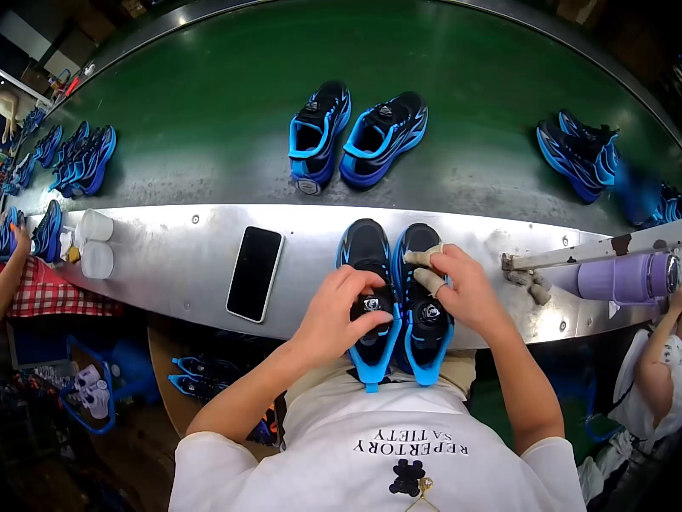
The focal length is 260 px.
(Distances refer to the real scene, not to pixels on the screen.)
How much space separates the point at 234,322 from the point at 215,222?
194mm

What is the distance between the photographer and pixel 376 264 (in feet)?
1.20

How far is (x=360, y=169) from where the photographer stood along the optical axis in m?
0.41

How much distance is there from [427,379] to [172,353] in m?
0.78

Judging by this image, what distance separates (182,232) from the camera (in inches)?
18.34

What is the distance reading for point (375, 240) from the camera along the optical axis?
15.10 inches

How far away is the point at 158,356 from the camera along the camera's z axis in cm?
64.0

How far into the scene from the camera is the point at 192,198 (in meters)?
0.49

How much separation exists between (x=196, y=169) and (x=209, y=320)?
0.33 m

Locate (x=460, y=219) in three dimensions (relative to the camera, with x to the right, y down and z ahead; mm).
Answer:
(425, -126, 858)

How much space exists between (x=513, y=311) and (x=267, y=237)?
47.0 centimetres

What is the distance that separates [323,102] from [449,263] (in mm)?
332

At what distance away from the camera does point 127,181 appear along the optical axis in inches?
20.70

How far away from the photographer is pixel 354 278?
29.1 cm

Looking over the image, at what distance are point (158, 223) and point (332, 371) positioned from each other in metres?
0.48

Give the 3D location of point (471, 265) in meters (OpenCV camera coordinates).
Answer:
(0.148, 0.011, 0.274)

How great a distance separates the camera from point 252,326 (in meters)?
0.43

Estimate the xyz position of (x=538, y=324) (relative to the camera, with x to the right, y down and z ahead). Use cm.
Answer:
(39.0, 13.8, 39.7)
